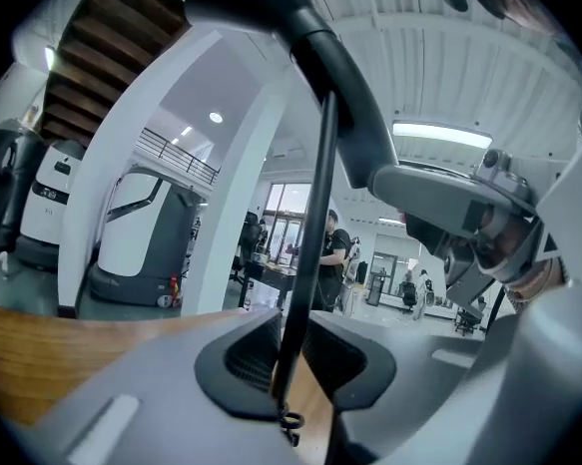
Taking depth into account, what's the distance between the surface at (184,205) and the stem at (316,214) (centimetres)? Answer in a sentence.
A string stretched from the surface at (184,205) to the stem at (316,214) would measure 135.6 cm.
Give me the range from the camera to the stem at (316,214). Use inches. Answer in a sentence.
The camera is separated from the stem at (316,214) by 3.0 in.
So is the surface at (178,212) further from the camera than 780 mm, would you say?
Yes
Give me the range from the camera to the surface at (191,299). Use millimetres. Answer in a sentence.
The surface at (191,299) appears at a camera distance of 901 mm.
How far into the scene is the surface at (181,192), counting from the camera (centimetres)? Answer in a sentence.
Along the camera's viewing axis, the surface at (181,192) is 103.8 cm out.
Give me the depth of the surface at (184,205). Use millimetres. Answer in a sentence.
The distance between the lens and the surface at (184,205) is 1078 mm.
